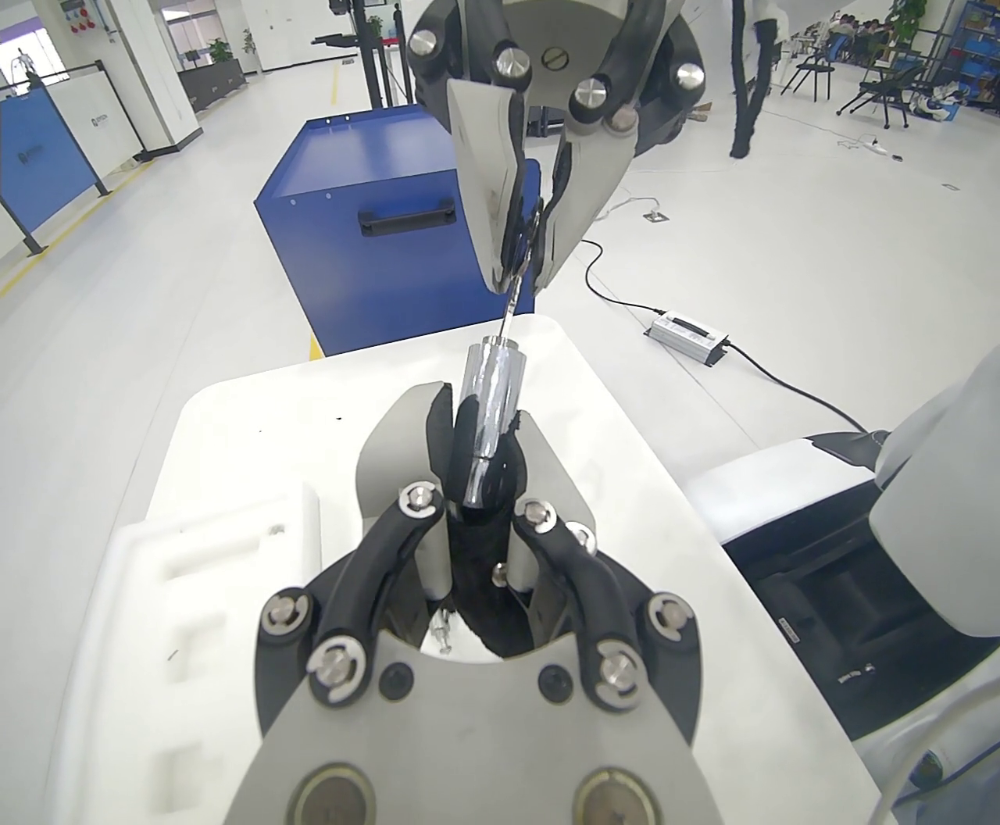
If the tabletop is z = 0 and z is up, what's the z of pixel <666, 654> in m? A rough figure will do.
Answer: 0.28 meters.
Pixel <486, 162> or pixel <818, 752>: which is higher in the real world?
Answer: Pixel <486, 162>.
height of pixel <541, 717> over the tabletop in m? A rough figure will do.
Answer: 0.29 meters.
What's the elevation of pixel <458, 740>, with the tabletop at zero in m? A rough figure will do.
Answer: 0.29 meters.
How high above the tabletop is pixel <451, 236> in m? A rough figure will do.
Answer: 0.13 meters.
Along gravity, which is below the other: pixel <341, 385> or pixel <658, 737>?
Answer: Pixel <341, 385>.
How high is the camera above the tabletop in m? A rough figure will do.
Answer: 0.36 meters.
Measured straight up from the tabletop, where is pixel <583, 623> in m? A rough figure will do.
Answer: 0.29 meters.
